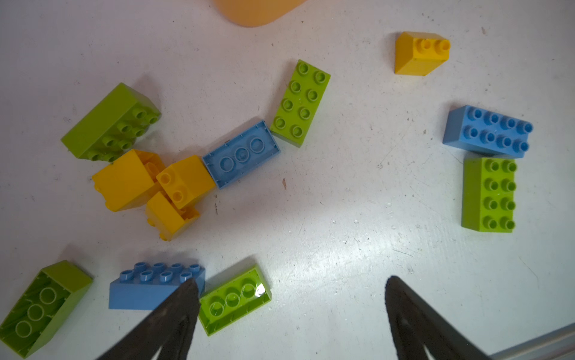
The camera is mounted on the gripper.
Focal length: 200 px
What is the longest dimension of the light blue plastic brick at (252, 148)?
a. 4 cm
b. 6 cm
b
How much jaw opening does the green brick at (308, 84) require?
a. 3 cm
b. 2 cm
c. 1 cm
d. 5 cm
a
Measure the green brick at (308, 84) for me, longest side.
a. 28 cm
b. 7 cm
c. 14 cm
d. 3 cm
b
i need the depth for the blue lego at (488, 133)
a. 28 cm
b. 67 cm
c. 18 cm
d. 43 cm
c
